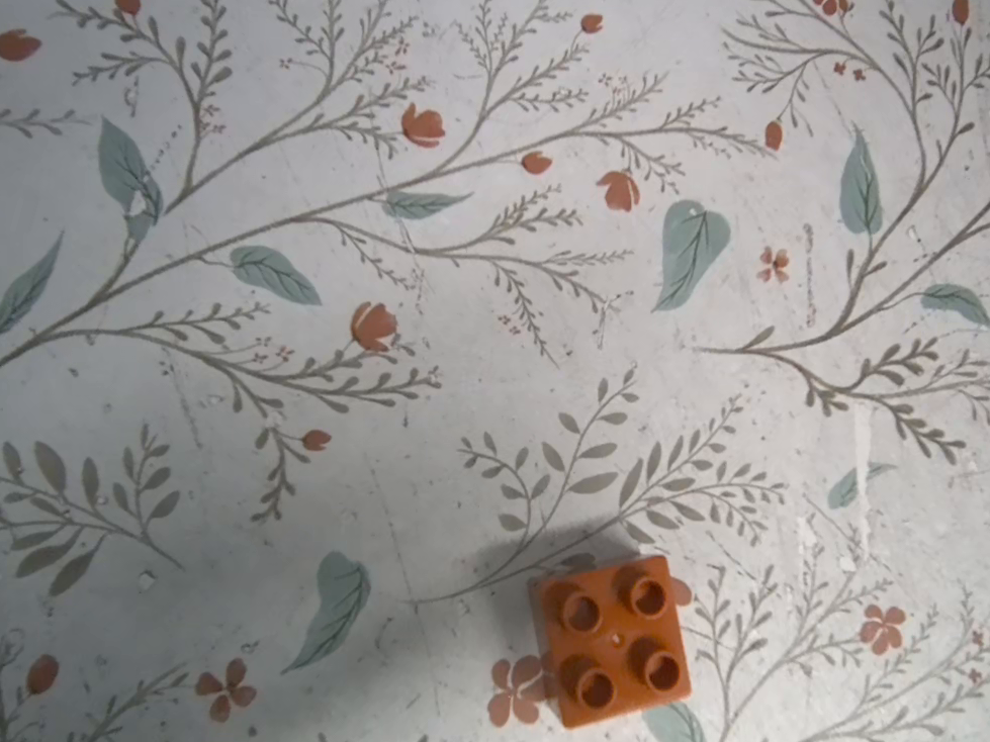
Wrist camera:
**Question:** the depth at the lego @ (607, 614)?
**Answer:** 15.7 cm

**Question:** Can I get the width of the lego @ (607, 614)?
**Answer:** 3.1 cm

